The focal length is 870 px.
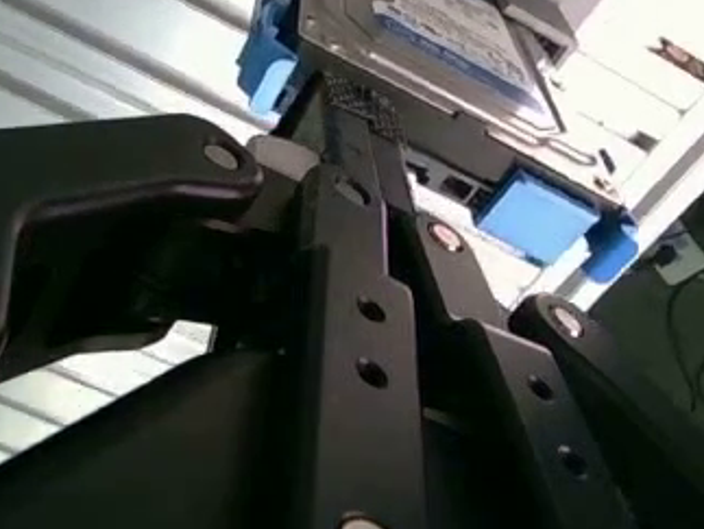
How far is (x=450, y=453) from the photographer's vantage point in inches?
3.59

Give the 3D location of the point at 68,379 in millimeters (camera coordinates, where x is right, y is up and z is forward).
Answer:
(-163, -66, 495)

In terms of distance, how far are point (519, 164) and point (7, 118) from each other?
0.871 feet

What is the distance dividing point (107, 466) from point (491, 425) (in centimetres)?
4.1

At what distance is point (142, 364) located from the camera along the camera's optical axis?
1.601 ft

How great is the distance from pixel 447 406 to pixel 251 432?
30mm

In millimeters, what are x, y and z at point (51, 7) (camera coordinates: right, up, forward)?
(-130, 111, 357)

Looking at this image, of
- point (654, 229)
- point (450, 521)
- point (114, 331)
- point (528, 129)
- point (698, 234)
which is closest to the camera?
point (450, 521)

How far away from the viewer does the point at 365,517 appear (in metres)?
0.069

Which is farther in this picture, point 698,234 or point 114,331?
point 698,234

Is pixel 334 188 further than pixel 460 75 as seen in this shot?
No

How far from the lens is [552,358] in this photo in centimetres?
10.5

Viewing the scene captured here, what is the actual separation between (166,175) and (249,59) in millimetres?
115

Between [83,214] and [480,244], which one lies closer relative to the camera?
[83,214]

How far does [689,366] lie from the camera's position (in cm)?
163.1

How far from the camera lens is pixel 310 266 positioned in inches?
3.86

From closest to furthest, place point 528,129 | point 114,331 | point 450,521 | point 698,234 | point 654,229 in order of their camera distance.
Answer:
point 450,521 < point 114,331 < point 528,129 < point 654,229 < point 698,234

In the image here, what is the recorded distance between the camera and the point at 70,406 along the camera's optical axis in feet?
1.669

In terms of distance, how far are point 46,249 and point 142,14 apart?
29.7cm

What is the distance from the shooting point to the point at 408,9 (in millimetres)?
259

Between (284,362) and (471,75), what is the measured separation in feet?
0.567

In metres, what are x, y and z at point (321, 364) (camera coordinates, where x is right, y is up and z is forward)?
(-0.003, -0.009, 0.083)

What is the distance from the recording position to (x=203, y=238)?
0.106m
